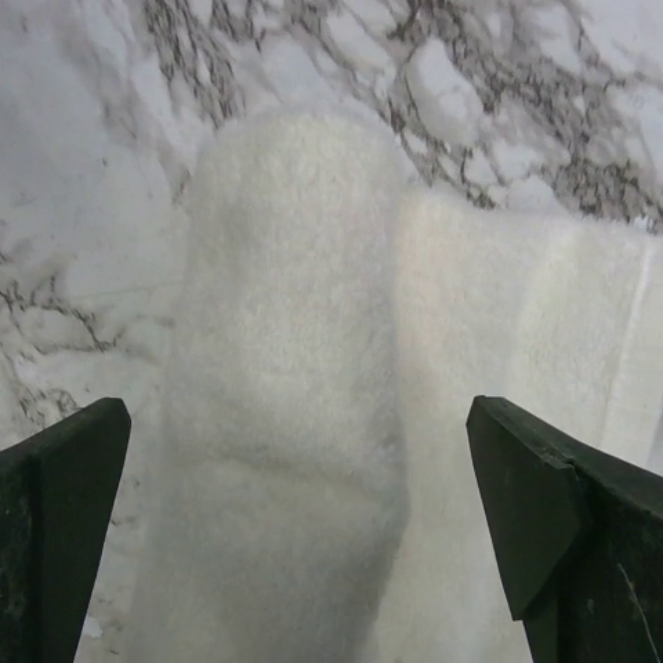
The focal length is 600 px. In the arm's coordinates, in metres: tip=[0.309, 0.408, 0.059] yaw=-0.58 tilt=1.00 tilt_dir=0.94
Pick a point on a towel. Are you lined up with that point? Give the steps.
Towel: pixel (275, 521)
Where the gripper would land if lowered vertically: (298, 409)
Gap right in the image ≈ -0.006 m
Gap up in the image ≈ -0.024 m
Image right, in the arm's axes = (cos(yaw), sin(yaw)) = (cos(-0.58), sin(-0.58)) = (0.836, -0.548)
Image up, in the arm's axes = (-sin(yaw), cos(yaw)) = (0.548, 0.836)
Move = gap right × image right + gap up × image up = -0.006 × (0.836, -0.548) + (-0.024) × (0.548, 0.836) = (-0.018, -0.017) m
New position = tip + move = (0.309, 0.408) + (-0.018, -0.017) = (0.291, 0.391) m
Distance to move = √((-0.018)² + (-0.017)²) = 0.025 m
Lined up (within 0.02 m)? 0.025 ≥ 0.02, so no
